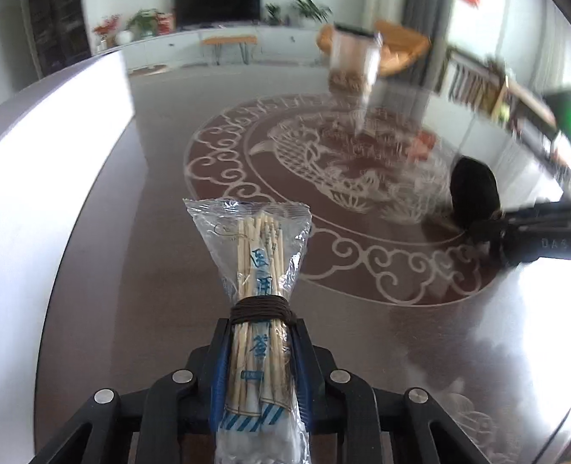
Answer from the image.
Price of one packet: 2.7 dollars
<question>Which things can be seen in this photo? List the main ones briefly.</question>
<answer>Clear plastic packet with a dark band, black gripper, dark table, white panel or box side, blurry background objects</answer>
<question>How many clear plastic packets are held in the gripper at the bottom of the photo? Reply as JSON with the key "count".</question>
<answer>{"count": 1}</answer>
<question>depth of the swab pack at x=260, y=369
A rough figure will do. Spell it out.</question>
<answer>three inches</answer>
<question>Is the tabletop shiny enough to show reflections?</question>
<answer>Yes, it is.</answer>
<question>Tell me the distance between the spot at x=188, y=340 and the swab pack at x=260, y=369. A rough figure will do. Spell it out.</question>
<answer>two inches</answer>
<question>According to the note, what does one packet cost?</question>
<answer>One packet costs 2.7 dollars.</answer>
